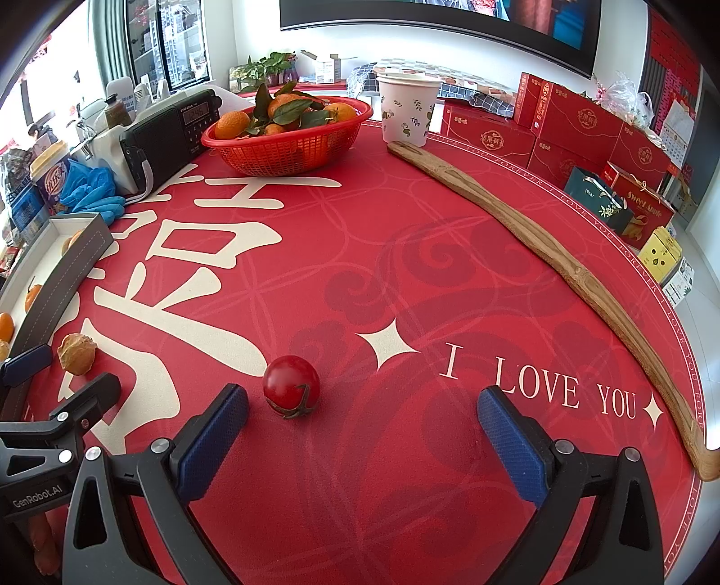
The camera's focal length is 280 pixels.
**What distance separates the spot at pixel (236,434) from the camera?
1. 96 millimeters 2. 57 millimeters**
1.

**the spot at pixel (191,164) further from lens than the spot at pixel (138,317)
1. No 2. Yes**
2.

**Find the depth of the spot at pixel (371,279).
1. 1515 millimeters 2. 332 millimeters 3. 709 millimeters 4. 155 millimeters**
4.

